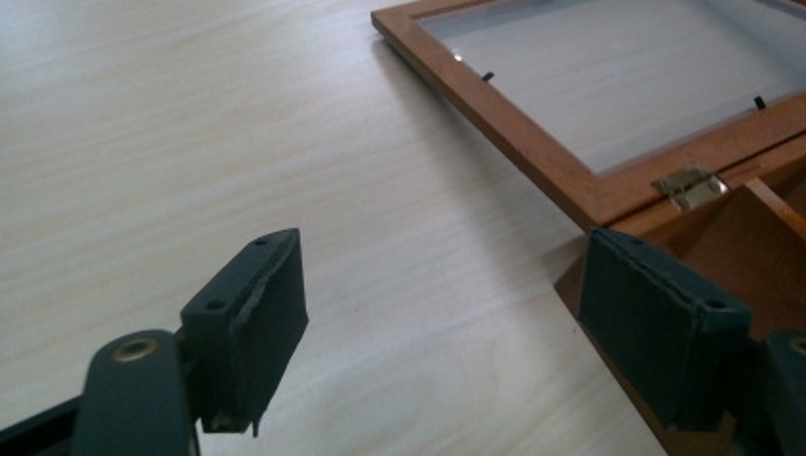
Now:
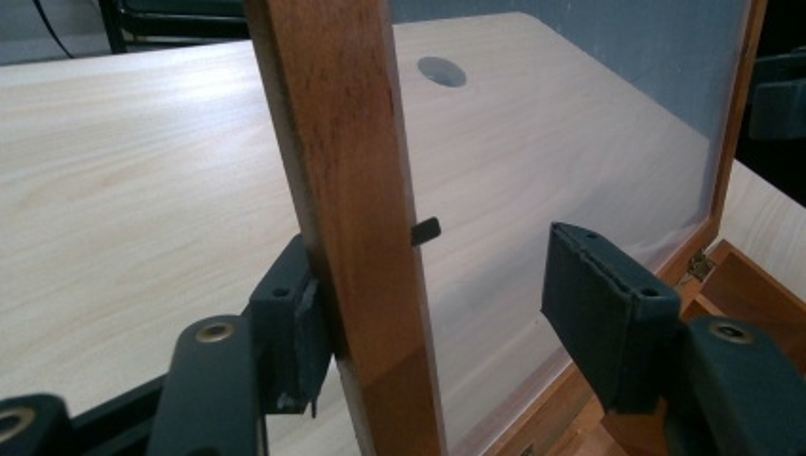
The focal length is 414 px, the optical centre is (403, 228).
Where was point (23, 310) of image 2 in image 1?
[283, 87]
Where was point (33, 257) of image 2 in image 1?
[283, 56]
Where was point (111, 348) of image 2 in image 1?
[340, 115]
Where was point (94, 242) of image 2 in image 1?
[320, 50]
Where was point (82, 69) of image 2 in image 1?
out of view
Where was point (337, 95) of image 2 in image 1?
moved
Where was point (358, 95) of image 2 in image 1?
out of view
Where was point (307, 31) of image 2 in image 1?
out of view
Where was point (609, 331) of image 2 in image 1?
on the gripper
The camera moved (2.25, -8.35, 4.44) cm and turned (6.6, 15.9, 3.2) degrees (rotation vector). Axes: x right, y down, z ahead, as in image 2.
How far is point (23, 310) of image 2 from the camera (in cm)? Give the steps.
Same point in image 1: (283, 87)
Lens distortion: small
Without the rotation = (283, 87) rotated by (-6.6, -15.9, -3.2) degrees = (143, 135)
Parallax in y = 135 − 310 = -175 px
Pixels from centre = 135 − 228 = -93 px
Depth = (focal length × move down − pixels from centre × move ahead) / parallax = (414 × (-8.35) − (-93) × 4.44) / (-175) = (-3456.9 − (-412.92)) / (-175) = -3043.98 / (-175) = 17.4 cm
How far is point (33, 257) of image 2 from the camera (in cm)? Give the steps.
Same point in image 1: (283, 56)
Lens distortion: small
Without the rotation = (283, 56) rotated by (-6.6, -15.9, -3.2) degrees = (143, 102)
Parallax in y = 102 − 257 = -155 px
Pixels from centre = 102 − 228 = -126 px
Depth = (focal length × move down − pixels from centre × move ahead) / parallax = (414 × (-8.35) − (-126) × 4.44) / (-155) = (-3456.9 − (-559.44)) / (-155) = -2897.46 / (-155) = 18.7 cm
